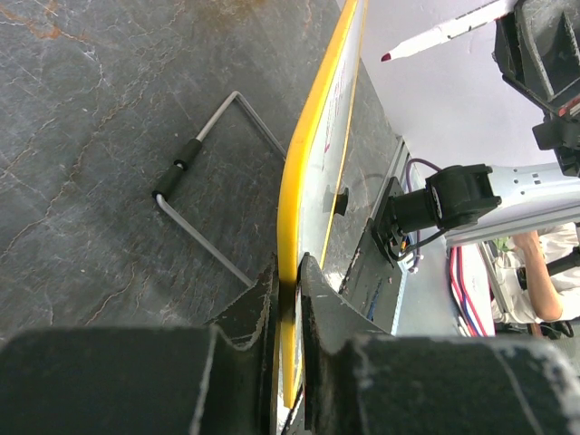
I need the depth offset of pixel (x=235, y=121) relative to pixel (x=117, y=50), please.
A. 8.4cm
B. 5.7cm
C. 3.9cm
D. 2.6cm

A

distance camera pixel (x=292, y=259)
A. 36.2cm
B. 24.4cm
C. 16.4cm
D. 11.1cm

D

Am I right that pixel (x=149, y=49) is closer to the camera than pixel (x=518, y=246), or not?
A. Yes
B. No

A

